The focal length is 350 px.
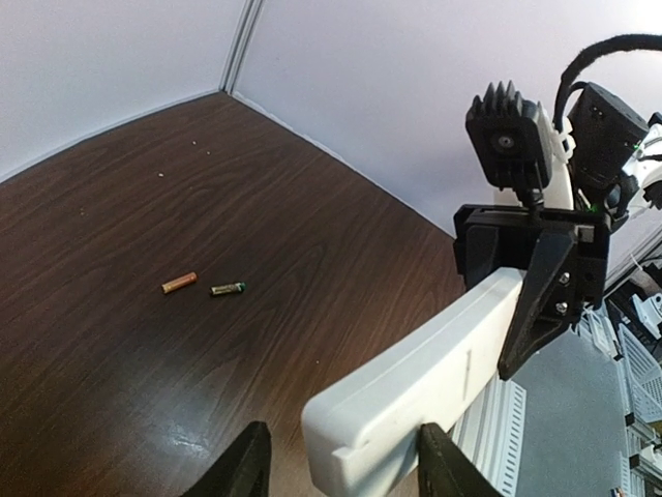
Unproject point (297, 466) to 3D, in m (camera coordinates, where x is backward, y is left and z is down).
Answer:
(-0.299, 0.041, 0.203)

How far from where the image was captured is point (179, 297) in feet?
1.197

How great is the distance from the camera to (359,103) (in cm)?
67.9

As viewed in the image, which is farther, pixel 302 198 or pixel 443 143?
pixel 443 143

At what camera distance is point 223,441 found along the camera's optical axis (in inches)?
11.28

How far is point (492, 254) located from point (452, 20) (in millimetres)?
566

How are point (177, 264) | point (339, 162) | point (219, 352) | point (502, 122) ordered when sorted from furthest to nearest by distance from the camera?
point (339, 162) → point (177, 264) → point (219, 352) → point (502, 122)

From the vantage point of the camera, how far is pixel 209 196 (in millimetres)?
487

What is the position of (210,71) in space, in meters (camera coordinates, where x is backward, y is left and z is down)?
(-0.677, 0.293, -0.423)

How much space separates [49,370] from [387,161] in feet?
2.261

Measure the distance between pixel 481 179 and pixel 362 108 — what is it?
0.286 m

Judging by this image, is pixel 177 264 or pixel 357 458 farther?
pixel 177 264

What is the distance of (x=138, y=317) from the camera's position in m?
0.328

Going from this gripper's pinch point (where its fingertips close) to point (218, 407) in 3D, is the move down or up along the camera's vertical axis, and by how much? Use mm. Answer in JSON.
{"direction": "down", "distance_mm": 92}

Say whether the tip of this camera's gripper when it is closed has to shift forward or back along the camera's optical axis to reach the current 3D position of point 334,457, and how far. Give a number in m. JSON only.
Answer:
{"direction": "back", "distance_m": 0.022}

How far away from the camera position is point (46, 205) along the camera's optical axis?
34.7cm

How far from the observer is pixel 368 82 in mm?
648

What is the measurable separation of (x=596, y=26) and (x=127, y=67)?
0.828m

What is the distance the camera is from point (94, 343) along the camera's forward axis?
0.939ft

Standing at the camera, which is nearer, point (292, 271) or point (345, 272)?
point (292, 271)

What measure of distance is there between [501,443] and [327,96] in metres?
0.721

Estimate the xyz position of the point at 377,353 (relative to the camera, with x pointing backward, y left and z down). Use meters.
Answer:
(-0.430, -0.047, 0.120)

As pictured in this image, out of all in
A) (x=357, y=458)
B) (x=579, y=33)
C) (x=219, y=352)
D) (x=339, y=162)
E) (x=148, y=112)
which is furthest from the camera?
(x=339, y=162)

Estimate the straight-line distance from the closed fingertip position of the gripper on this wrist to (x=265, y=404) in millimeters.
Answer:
266

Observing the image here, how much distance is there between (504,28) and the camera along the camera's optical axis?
48.6cm

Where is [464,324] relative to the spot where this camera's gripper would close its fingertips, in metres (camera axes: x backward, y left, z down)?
(-0.025, -0.044, -0.030)

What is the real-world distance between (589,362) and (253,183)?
793mm
